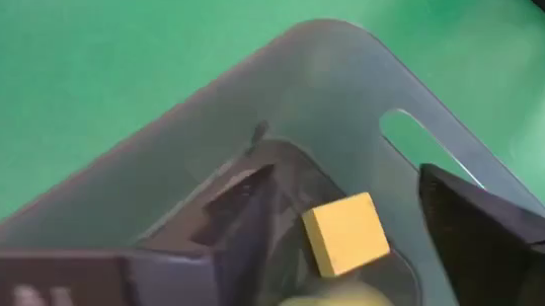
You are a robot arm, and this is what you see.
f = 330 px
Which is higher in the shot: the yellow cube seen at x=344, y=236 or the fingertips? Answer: The fingertips.
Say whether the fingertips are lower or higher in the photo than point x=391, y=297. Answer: Higher.
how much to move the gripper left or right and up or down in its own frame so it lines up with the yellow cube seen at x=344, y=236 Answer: Right by 2 mm, down by 34 mm.
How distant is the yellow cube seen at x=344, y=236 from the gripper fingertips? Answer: Approximately 38 mm.
